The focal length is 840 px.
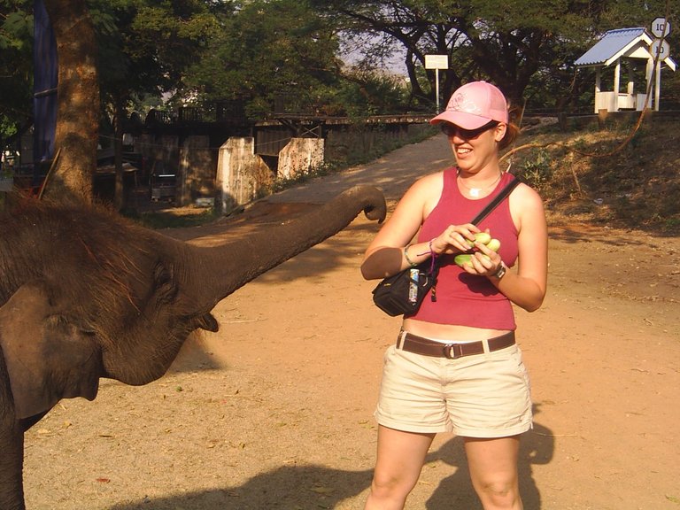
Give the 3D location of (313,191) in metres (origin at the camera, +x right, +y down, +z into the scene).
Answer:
(-0.68, -1.64, 21.70)

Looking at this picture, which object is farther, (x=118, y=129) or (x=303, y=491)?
(x=118, y=129)

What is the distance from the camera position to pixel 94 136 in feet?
30.8

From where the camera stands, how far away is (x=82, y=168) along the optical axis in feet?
30.3

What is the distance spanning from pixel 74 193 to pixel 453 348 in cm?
185

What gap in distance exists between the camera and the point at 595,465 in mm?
5133

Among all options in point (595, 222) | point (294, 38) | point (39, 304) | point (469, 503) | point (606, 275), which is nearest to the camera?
point (39, 304)

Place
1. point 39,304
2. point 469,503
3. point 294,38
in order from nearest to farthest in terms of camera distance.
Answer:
point 39,304, point 469,503, point 294,38

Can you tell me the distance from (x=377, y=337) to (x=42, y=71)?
6702 millimetres

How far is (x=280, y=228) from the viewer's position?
131 inches

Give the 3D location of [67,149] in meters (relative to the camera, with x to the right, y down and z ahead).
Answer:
(-2.98, -1.16, 9.20)

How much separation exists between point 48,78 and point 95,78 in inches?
109

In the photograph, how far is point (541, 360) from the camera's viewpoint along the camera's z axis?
7086 mm

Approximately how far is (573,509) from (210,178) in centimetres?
3410

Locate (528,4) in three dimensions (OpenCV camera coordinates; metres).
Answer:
(6.54, -8.69, 29.17)

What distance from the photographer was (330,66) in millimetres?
41906

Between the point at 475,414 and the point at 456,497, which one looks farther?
the point at 456,497

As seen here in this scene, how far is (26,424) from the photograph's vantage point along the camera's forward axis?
277cm

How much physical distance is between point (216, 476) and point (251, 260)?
221cm

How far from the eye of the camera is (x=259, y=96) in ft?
132

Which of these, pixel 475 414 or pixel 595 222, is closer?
pixel 475 414

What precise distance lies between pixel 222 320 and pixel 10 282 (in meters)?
5.97

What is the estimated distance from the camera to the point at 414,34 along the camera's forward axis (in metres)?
38.3
